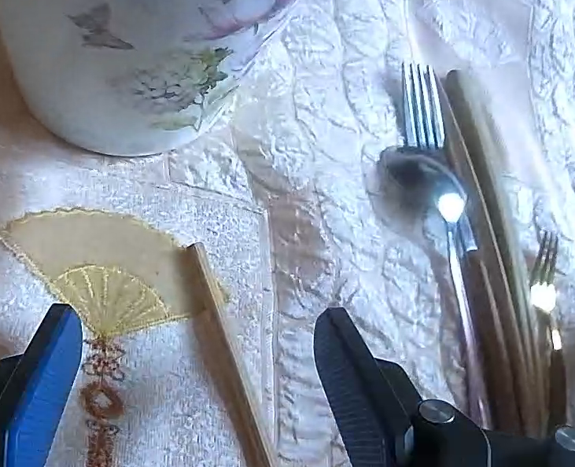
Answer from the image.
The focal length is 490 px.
[request] How far off is the surface at (107, 79) from whoever took this picture (inches)? Roughly is fine. Number only.
[reply] 5
[request] Estimate depth: the surface at (85, 229). Use inches. Roughly is fine. Number only.
[reply] 6
[request] which one closer to camera, the surface at (71, 339) or the surface at (481, 129)?
[reply] surface at (71, 339)
[request] Which of the surface at (8, 374) or the surface at (189, 148) is the shorter distance from the camera?
[reply] surface at (8, 374)
[request] What is the depth value of the surface at (456, 295) (inches)? Roughly is fine. Number only.
[reply] 7
